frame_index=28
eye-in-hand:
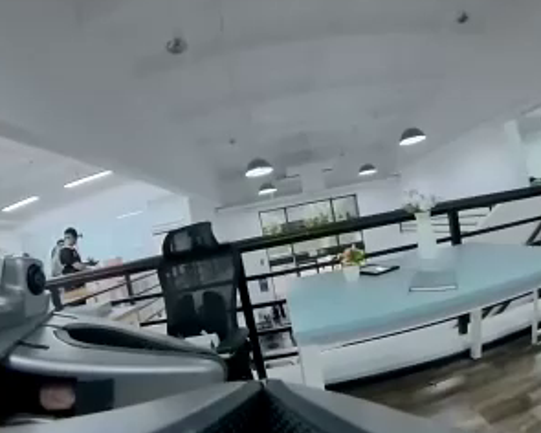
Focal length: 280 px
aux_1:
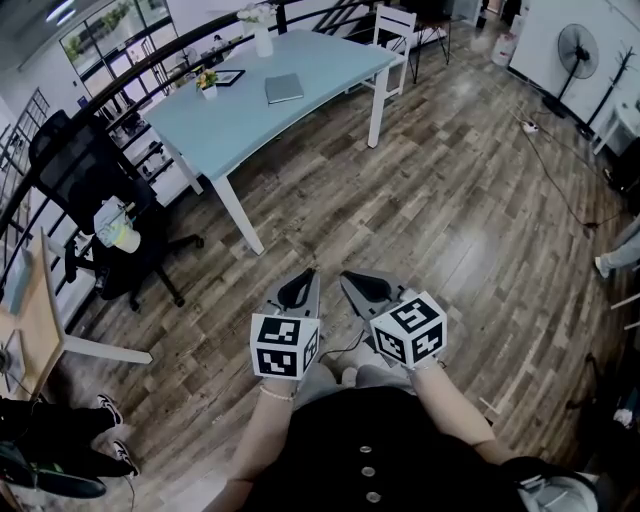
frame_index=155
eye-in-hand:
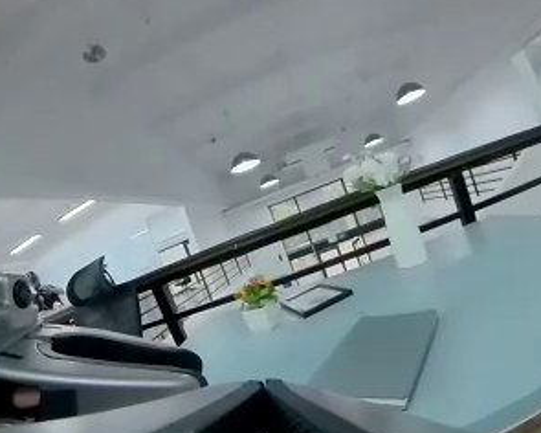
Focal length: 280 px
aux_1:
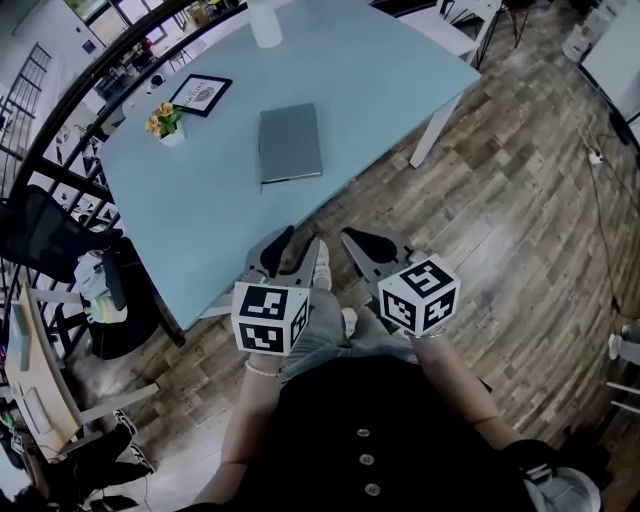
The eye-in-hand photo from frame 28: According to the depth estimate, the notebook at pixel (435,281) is 3 ft from the camera.
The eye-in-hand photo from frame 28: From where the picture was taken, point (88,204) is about 18 ft away.
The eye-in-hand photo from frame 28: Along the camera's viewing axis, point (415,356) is 5 ft out.
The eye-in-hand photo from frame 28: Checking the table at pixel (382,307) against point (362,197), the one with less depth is the table at pixel (382,307).
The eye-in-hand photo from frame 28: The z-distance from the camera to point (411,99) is 18 ft.
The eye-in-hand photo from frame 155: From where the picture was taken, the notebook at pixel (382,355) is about 1 ft away.
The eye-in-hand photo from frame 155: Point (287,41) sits 12 ft from the camera.
